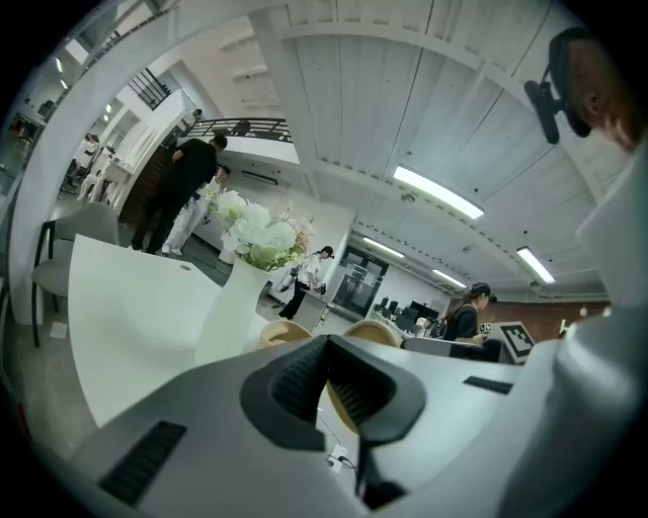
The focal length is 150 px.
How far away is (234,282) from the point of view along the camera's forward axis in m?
0.24

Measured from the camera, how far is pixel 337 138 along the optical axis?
184.7cm

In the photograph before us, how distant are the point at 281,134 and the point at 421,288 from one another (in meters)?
5.69

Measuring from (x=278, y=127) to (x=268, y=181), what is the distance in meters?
1.37

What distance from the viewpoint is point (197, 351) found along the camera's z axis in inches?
8.47

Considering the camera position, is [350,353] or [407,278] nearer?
[350,353]

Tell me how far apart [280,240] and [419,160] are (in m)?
2.23

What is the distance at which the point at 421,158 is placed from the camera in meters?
1.50

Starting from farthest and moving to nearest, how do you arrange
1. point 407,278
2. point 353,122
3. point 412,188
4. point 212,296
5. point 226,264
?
point 407,278 → point 226,264 → point 412,188 → point 353,122 → point 212,296

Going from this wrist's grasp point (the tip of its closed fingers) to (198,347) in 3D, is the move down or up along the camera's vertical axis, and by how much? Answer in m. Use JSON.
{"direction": "down", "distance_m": 0.113}

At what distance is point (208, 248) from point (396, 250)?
4.89m

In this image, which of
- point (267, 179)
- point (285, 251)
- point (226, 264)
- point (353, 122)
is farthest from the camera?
point (267, 179)

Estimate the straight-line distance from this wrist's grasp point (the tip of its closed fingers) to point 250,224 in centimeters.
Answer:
17.7

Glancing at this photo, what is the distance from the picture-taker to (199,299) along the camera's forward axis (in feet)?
1.45

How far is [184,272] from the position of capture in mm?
549

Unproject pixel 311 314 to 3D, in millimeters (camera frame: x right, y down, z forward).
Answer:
(-207, 886, 2407)

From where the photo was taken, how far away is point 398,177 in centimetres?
156.5

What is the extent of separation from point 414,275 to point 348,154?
389.6 centimetres

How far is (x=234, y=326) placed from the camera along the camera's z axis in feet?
0.76

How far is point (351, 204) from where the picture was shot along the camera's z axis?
134.31 inches

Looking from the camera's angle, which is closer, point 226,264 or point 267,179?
point 226,264

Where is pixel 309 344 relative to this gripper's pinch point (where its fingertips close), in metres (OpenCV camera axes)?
(-0.018, 0.003, -0.017)

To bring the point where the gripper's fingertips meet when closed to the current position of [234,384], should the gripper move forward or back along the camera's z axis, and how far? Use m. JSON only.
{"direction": "back", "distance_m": 0.063}

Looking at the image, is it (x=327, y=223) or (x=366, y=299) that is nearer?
(x=327, y=223)

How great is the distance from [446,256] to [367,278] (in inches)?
88.86

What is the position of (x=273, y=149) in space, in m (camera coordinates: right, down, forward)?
(-1.021, -2.266, 2.627)

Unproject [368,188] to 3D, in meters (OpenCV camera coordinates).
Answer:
(0.757, -1.234, 2.434)
